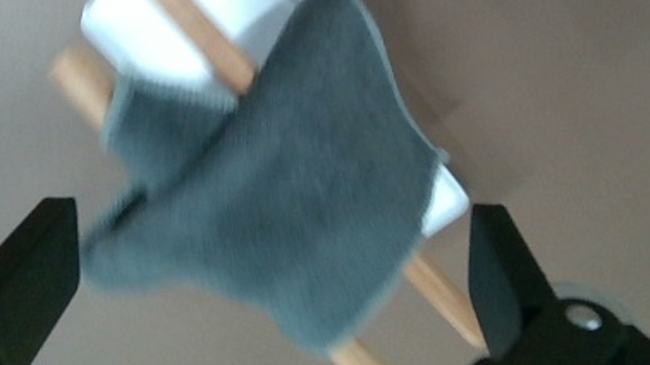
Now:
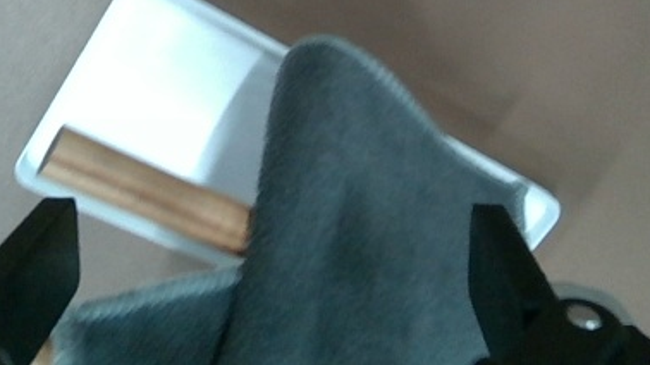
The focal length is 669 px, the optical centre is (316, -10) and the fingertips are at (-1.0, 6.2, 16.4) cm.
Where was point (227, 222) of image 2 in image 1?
[243, 67]
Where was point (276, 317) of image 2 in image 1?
[257, 133]
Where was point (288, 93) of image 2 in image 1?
[306, 9]
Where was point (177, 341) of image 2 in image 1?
[190, 124]
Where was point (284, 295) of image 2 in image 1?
[264, 123]
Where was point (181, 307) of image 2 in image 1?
[196, 107]
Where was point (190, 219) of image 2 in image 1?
[220, 55]
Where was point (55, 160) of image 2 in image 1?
out of view
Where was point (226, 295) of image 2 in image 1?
[224, 116]
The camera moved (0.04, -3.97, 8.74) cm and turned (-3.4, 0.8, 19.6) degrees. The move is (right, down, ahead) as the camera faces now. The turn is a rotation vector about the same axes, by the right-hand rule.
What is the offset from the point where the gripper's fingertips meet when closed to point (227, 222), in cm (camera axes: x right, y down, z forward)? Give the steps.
In image 1: (243, 67)
Lens distortion: small
Corrected for the turn = (243, 67) rotated by (3.4, -0.8, -19.6) degrees = (257, 49)
Parallax in y = 49 - 222 = -173 px
Pixels from centre = 49 - (-10) = 59 px
Depth = (focal length × move down - pixels from centre × move ahead) / parallax = (669 × (-3.97) - 59 × 8.74) / (-173) = (-2655.93 - 515.66) / (-173) = -3171.59 / (-173) = 18.3 cm
Right of the camera = (x - centre x) × depth / focal length = (227 - 316) × 18.3 / 669 = -2.4 cm
Down from the camera = (y - centre y) × depth / focal length = (222 - (-10)) × 18.3 / 669 = 6.3 cm
Offset = (right, down, depth) - fingertips = (-2.4, 6.3, 18.3) - (-1.0, 6.2, 16.4) = (-1.4, 0.1, 1.9) cm
If I closed now, would that point be between the fingertips? no
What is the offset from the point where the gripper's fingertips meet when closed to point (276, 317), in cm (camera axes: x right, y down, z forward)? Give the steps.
In image 1: (257, 133)
Lens distortion: small
Corrected for the turn = (257, 133) rotated by (3.4, -0.8, -19.6) degrees = (293, 106)
Parallax in y = 106 - 317 = -211 px
Pixels from centre = 106 - (-10) = 116 px
Depth = (focal length × move down - pixels from centre × move ahead) / parallax = (669 × (-3.97) - 116 × 8.74) / (-211) = (-2655.93 - 1013.84) / (-211) = -3669.77 / (-211) = 17.4 cm
Right of the camera = (x - centre x) × depth / focal length = (276 - 316) × 17.4 / 669 = -1.0 cm
Down from the camera = (y - centre y) × depth / focal length = (317 - (-10)) × 17.4 / 669 = 8.5 cm
Offset = (right, down, depth) - fingertips = (-1.0, 8.5, 17.4) - (-1.0, 6.2, 16.4) = (0.0, 2.3, 1.0) cm
If I closed now, would that point be between the fingertips? no
